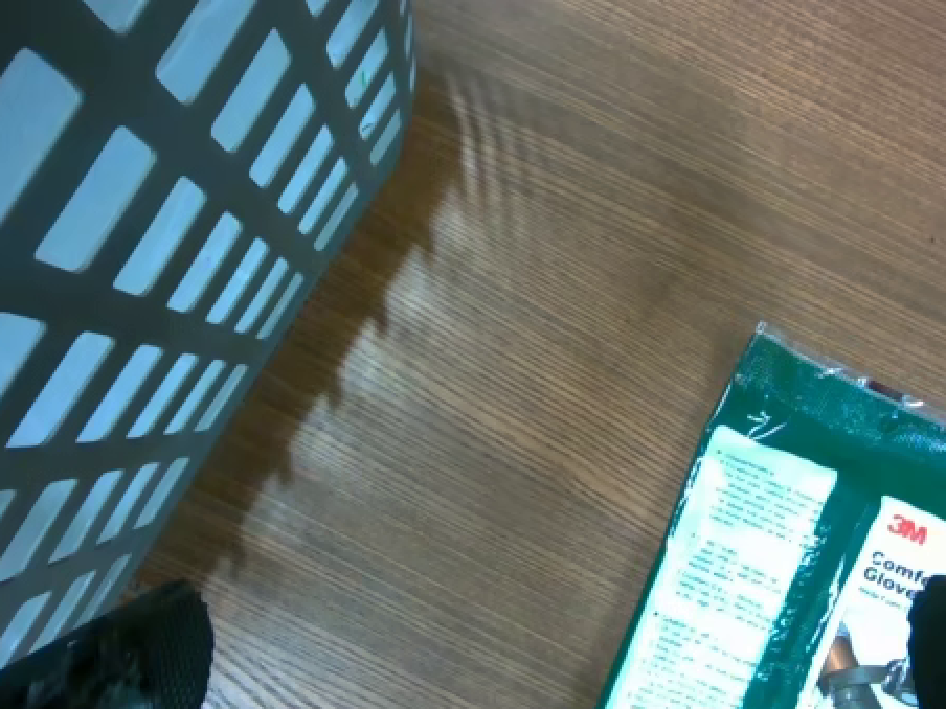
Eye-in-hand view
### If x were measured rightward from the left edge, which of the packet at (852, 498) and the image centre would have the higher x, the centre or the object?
the object

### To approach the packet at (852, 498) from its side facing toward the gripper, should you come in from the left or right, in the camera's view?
left

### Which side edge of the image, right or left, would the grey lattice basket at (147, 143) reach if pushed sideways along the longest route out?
right

